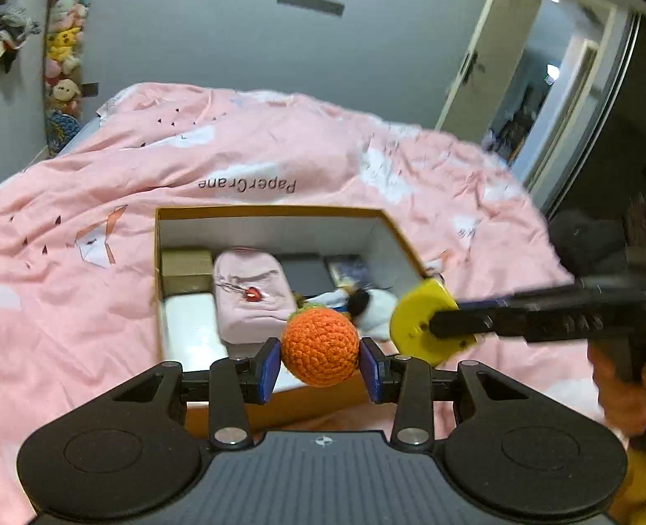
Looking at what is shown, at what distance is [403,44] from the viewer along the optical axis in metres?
1.68

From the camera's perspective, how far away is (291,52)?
1.62 m

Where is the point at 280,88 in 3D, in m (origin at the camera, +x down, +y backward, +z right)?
(-1.132, -1.780, -0.276)

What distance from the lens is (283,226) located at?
38.5cm

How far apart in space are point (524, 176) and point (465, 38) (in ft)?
5.98

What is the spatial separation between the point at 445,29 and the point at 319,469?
7.974 feet

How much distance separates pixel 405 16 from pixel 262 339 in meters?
2.20

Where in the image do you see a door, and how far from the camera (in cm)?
[488,69], 170.6 cm

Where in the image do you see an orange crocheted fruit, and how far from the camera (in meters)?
(320,350), 0.136 meters

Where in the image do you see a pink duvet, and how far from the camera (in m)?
(280, 152), 0.552 m

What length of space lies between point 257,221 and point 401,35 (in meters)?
2.04

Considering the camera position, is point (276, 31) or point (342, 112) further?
point (276, 31)

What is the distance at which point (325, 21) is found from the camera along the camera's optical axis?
1516mm

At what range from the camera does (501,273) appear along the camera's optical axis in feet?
1.33

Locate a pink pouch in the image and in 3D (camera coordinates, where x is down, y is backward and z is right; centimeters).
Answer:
(251, 293), at (3.4, -33.1, -7.8)

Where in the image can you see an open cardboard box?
(272, 211)

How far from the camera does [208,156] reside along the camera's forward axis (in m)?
0.52

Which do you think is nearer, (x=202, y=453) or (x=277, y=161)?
(x=202, y=453)

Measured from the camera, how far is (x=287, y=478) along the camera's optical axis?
47 mm

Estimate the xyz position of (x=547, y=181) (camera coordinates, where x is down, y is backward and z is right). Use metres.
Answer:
(-0.606, -1.776, 1.641)

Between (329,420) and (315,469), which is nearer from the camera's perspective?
(315,469)

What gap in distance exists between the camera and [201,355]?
28.9 cm
